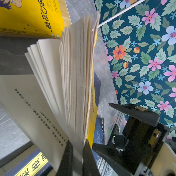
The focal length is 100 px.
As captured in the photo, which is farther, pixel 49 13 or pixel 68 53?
pixel 49 13

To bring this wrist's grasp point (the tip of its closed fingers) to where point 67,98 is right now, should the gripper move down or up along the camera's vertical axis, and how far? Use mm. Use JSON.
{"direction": "up", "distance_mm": 43}

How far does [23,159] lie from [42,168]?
0.055 metres

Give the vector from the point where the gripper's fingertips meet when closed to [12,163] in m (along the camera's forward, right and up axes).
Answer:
(0.057, -0.115, -0.065)

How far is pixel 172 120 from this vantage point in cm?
68.4

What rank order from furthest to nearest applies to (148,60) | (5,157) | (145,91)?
(145,91)
(148,60)
(5,157)

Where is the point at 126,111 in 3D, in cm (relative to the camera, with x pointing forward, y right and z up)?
(19.0, 7.0, -4.1)

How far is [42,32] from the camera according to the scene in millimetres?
192

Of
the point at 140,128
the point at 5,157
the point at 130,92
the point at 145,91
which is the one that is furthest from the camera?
the point at 130,92

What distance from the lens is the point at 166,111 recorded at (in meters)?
0.684

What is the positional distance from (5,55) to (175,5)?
2.415 ft

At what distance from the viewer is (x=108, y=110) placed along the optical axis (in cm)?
56.6

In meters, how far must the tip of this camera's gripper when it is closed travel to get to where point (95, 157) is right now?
0.348

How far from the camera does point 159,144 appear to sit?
0.179 m

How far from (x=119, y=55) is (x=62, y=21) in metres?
0.530

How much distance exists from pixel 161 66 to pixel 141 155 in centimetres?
59.2

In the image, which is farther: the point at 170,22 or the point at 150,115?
the point at 170,22

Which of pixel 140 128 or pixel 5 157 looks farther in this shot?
pixel 140 128

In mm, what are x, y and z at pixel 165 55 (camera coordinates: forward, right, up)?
(594, 429, 170)

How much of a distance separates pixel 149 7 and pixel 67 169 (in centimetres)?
74.8

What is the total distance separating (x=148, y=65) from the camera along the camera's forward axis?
25.46 inches

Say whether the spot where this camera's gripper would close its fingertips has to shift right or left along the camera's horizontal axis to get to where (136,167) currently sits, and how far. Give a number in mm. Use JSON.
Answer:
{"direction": "right", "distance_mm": 96}

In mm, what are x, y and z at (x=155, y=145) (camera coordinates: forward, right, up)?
(182, 115, -94)

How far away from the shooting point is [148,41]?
1.995 feet

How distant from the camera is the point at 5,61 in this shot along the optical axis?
0.171 metres

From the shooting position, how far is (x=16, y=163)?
0.151 metres

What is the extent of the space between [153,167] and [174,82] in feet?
1.988
